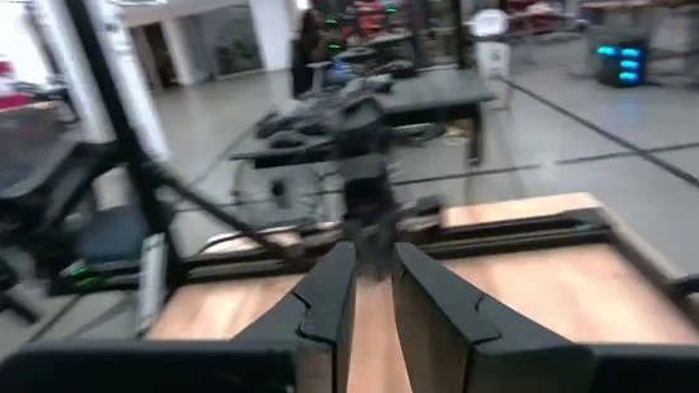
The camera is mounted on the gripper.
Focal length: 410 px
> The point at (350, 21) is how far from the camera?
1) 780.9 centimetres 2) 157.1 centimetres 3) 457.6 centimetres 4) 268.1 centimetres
3
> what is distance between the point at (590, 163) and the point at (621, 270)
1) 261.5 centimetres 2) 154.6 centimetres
1
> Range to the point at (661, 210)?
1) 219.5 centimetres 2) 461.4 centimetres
1
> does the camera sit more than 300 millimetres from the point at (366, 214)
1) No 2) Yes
2
